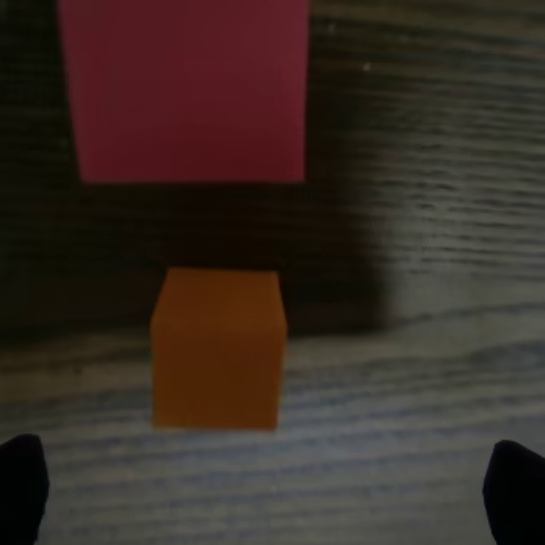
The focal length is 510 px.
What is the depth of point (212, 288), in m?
0.110
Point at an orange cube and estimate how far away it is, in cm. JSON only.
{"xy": [219, 347], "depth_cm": 9.6}
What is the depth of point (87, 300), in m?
0.120
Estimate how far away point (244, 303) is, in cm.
10.5
